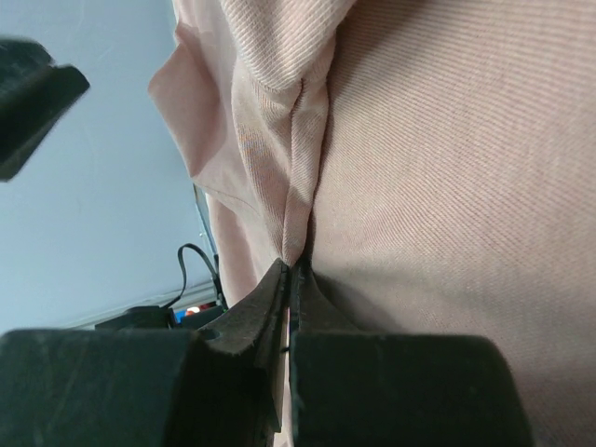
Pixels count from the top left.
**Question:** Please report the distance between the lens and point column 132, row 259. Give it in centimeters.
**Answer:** 69 cm.

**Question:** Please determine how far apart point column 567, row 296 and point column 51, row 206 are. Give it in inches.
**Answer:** 26 in.

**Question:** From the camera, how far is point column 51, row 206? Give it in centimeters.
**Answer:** 56 cm.

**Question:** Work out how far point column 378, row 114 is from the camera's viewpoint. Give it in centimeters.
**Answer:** 8 cm.

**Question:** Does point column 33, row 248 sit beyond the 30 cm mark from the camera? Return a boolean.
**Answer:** True

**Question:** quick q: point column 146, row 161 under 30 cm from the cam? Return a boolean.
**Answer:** False

